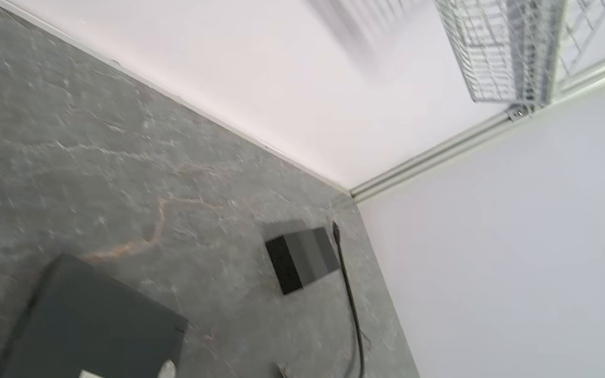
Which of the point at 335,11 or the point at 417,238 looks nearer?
the point at 335,11

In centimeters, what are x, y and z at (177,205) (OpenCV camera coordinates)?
(-12.3, 1.5, 31.2)

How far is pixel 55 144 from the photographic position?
226 millimetres

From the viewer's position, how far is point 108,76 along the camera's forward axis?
30.6 cm

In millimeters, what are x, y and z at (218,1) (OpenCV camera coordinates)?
(-88, -178, 347)

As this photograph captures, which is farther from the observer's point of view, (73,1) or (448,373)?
(448,373)

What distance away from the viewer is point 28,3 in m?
0.26

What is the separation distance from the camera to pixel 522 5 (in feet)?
1.67

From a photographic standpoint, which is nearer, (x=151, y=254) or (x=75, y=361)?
(x=75, y=361)

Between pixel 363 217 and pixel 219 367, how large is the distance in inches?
26.60

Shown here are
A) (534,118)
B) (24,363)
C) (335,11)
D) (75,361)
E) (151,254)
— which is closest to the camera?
(24,363)

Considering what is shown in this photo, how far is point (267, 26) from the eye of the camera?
398 mm

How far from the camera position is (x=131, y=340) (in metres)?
0.19

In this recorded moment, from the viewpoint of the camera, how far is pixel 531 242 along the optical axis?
760 millimetres

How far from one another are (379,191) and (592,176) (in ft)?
1.25

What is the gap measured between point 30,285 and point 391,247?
78.5 centimetres

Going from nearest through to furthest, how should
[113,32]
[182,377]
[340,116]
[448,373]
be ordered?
[182,377], [113,32], [340,116], [448,373]

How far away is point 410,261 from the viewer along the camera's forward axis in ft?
2.75

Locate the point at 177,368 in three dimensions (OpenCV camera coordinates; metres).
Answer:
(-0.087, 0.117, 0.213)

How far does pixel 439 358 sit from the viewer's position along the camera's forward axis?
0.76 metres

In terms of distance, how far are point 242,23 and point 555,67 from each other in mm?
532

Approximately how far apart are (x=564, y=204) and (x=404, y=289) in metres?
0.33

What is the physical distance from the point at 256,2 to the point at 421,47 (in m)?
0.28
